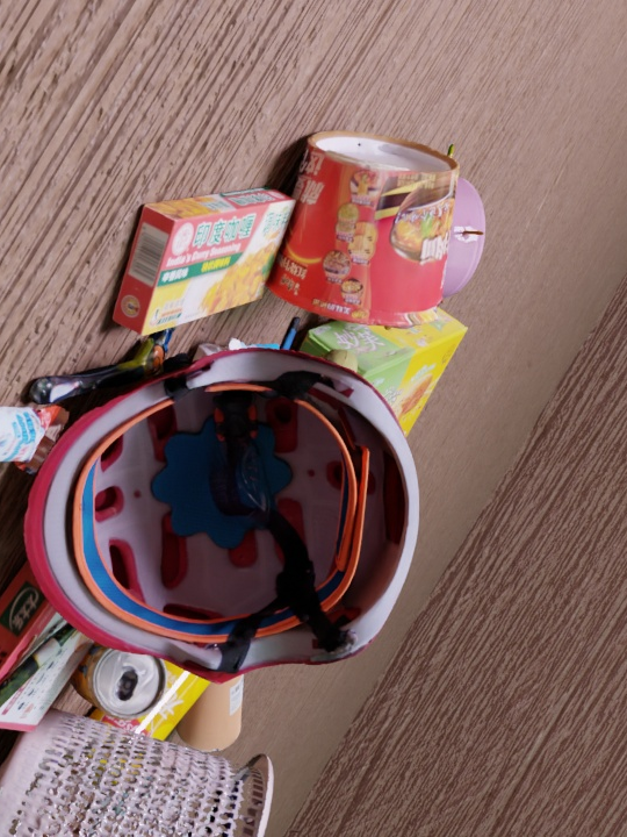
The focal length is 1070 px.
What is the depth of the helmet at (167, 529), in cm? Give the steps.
Opposite edges: (22, 522), (419, 522)
True span across the line of sight ≈ 26.1 cm
Apparent span = 419 - 22 = 397 px
Distance = focal length · true span / apparent span = 1070 · 26.1 / 397 = 70.3 cm
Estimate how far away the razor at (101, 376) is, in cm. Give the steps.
Opposite edges: (24, 401), (168, 345)
True span across the line of sight ≈ 9.7 cm
Apparent span = √((168 - 24)² + (401 - 345)²) = 155 px
Distance = focal length · true span / apparent span = 1070 · 9.7 / 155 = 67.0 cm
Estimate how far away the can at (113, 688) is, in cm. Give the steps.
Opposite edges: (71, 682), (166, 682)
True span across the line of sight ≈ 7.3 cm
Apparent span = 166 - 71 = 95 px
Distance = focal length · true span / apparent span = 1070 · 7.3 / 95 = 82.2 cm
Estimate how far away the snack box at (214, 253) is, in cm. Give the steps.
Opposite edges: (114, 321), (292, 199)
True span across the line of sight ≈ 14.1 cm
Apparent span = √((292 - 114)² + (321 - 199)²) = 216 px
Distance = focal length · true span / apparent span = 1070 · 14.1 / 216 = 69.8 cm
